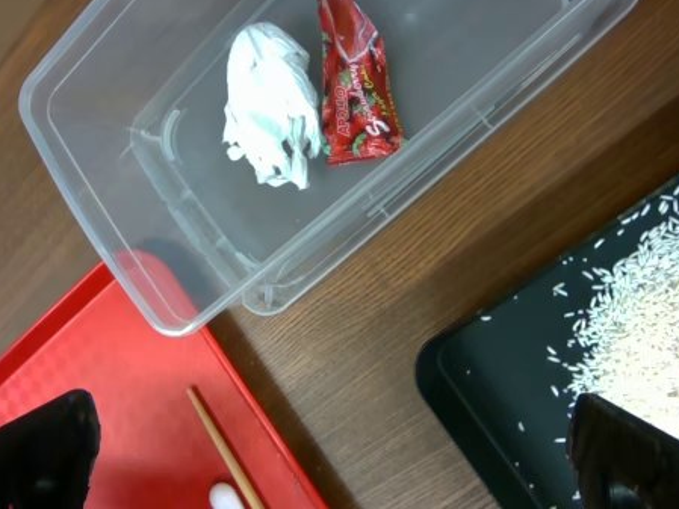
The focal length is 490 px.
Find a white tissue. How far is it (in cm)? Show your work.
Pixel: (271, 101)
Edges: (272, 24), (272, 185)
Apparent size = 185 - 24 = 161 px
Actual size ~ 10.3 cm
Distance from the camera = focal length * actual size / apparent size = 490 * 10.3 / 161 = 31.3 cm
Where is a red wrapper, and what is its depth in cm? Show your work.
Pixel: (362, 126)
Edges: (323, 65), (385, 57)
Apparent size = sqrt((385 - 323)**2 + (65 - 57)**2) = 63 px
Actual size ~ 4.0 cm
Distance from the camera = focal length * actual size / apparent size = 490 * 4.0 / 63 = 31.1 cm
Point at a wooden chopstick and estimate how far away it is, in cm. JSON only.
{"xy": [238, 471], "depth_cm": 35.1}
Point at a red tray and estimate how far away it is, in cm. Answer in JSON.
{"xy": [93, 349], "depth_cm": 39.4}
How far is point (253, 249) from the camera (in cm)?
35.3
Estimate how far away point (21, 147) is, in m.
0.424
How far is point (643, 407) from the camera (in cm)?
27.7
